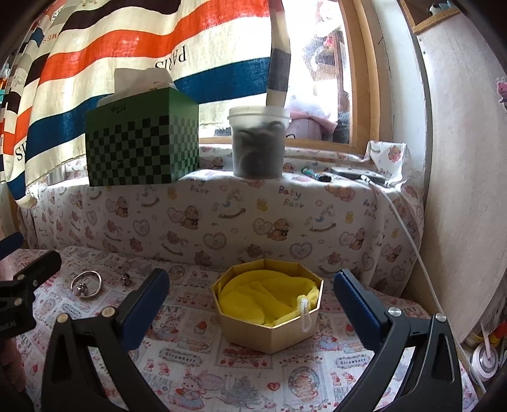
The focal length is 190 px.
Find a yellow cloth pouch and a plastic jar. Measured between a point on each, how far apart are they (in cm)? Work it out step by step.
Yellow cloth pouch: pixel (263, 296), depth ≈ 21.9 cm
Plastic jar: pixel (257, 127), depth ≈ 24.8 cm
Offset across the image ≈ 21.8 cm
Depth offset = 24.8 - 21.9 = 2.9 cm
Straight-line distance = √(offset across the image² + depth offset²) = √(21.8² + 2.9²) = 22.0 cm
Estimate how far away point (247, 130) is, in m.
0.252
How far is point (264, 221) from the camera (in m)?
0.276
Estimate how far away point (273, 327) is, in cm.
14.1
